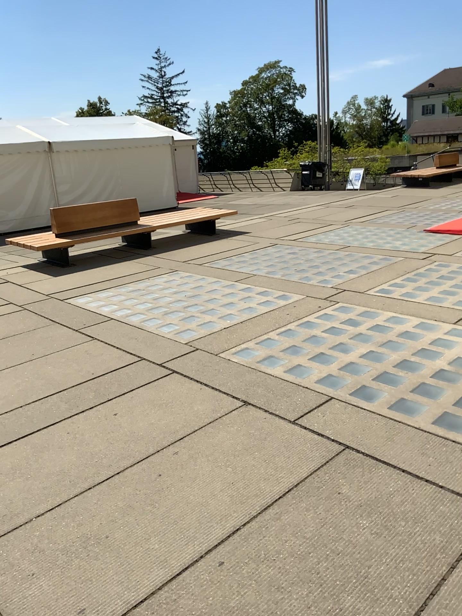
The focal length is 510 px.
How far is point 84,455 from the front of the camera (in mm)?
2785

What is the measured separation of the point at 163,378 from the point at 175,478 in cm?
120

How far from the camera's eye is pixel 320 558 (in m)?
1.98

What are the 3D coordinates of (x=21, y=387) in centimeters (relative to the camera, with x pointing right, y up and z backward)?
(-148, -61, -364)

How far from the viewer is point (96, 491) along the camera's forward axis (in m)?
2.48

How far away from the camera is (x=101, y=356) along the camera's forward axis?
414 cm

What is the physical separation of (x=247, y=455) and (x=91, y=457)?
0.85 m

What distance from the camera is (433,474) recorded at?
2406 millimetres

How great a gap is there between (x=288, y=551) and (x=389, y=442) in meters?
0.90

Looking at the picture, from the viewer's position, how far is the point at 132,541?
213 cm

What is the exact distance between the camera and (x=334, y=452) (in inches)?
104

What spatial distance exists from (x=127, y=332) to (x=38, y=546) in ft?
8.44

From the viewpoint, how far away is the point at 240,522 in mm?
2203

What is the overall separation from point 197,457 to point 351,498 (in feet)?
2.69

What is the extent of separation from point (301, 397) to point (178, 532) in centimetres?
128

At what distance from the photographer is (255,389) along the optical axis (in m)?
3.35

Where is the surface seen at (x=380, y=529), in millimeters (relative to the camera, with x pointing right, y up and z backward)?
(618, -939, -2105)

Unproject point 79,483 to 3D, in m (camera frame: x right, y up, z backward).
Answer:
(-0.75, -0.91, -2.55)
